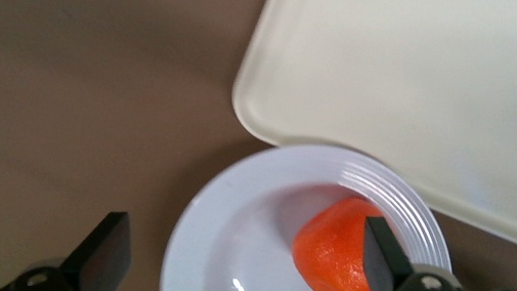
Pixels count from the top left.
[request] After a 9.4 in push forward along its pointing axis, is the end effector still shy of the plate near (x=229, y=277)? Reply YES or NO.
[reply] NO
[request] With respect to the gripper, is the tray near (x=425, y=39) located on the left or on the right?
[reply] Relative to the gripper, the tray near (x=425, y=39) is on the right.
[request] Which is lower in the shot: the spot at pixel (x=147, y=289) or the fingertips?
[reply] In the shot, the spot at pixel (x=147, y=289) appears lower than the fingertips.
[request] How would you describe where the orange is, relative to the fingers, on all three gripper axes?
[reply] In gripper coordinates, the offset from the fingertips to the orange is 2.0 in to the right, 2.5 in down and 4.6 in forward.
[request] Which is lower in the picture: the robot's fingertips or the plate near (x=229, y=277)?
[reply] The plate near (x=229, y=277) is lower in the picture.
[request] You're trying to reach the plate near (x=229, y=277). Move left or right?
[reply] Relative to my fingers, the plate near (x=229, y=277) is on my left.
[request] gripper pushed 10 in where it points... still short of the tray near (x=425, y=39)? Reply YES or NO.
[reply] NO
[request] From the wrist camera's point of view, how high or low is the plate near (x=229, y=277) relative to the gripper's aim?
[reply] In tool coordinates, the vertical delta from the gripper's pointing axis to the plate near (x=229, y=277) is 4.4 in down.
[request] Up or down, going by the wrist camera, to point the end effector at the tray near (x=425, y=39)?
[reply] For the jaws to point directly at the tray near (x=425, y=39), the camera frame direction is up.
